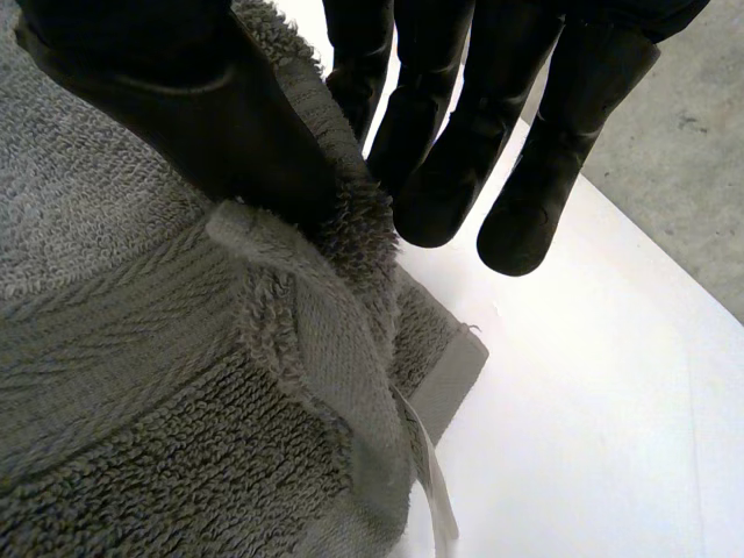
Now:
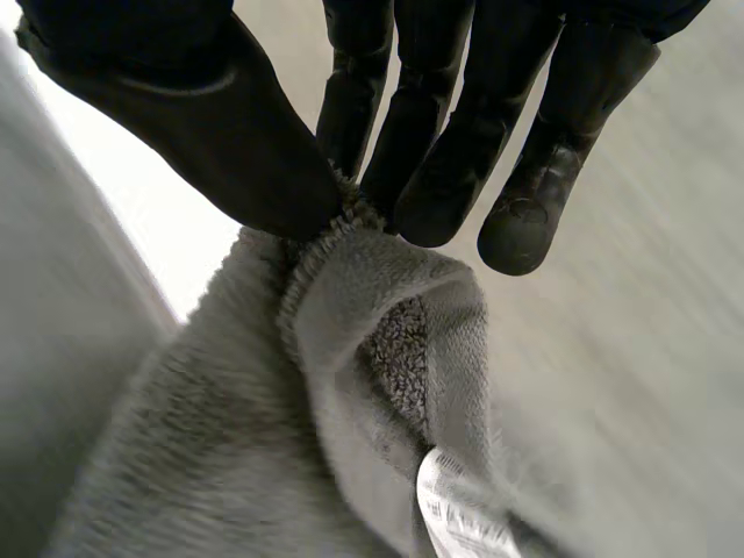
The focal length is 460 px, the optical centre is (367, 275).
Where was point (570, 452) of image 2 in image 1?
[682, 188]
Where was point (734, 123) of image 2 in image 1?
out of view
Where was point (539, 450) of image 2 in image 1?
[644, 196]
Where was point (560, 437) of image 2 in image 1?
[668, 174]
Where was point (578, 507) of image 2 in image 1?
[697, 247]
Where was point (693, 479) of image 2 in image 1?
out of view
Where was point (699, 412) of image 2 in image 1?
out of view
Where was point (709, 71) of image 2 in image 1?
out of view
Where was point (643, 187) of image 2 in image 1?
out of view
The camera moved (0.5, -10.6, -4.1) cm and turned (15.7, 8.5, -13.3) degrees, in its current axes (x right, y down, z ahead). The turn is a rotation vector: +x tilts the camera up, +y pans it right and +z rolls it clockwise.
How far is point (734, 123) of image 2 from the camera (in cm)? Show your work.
Match in image 1: out of view, so can't triangulate
Depth ≈ 48.7 cm
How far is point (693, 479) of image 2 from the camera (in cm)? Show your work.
Match in image 1: out of view, so can't triangulate
Depth ≈ 52.4 cm
